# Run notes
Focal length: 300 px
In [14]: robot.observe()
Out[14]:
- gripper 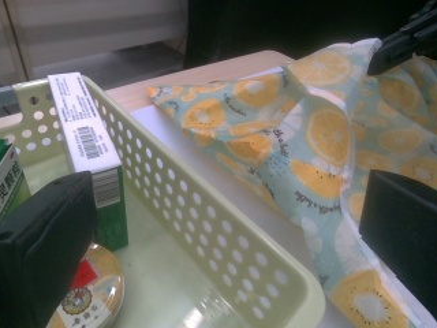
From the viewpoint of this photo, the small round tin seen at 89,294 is 0.19 m away.
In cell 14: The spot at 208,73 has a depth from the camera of 0.57 m.
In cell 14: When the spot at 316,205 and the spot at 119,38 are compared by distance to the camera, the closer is the spot at 316,205.
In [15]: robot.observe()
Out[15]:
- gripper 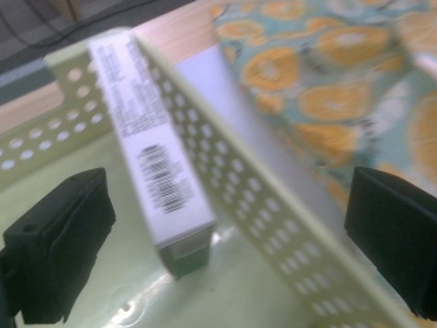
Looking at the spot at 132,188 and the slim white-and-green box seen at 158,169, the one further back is the spot at 132,188.
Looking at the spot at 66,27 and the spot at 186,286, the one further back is the spot at 66,27.
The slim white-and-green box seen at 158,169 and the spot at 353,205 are 0.09 m apart.
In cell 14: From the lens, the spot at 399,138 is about 0.36 m away.
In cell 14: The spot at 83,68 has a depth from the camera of 1.67 m.
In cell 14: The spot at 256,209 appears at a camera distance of 0.30 m.
